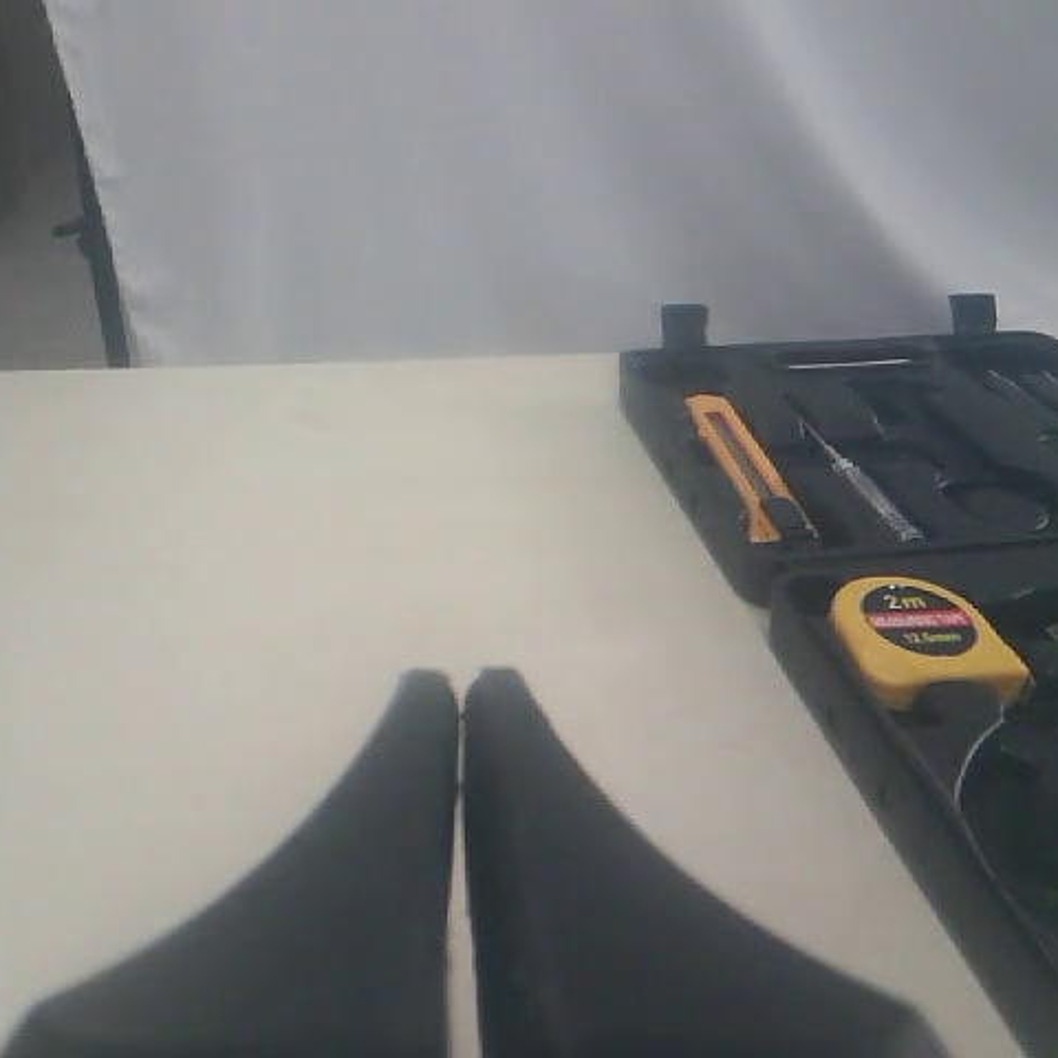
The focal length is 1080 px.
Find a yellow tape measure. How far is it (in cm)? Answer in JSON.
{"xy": [909, 633], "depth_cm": 37.9}
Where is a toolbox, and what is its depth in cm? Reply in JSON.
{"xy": [944, 508], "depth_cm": 47.3}
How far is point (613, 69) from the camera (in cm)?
68.4
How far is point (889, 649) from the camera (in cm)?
37.3
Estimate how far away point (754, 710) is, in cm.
40.8
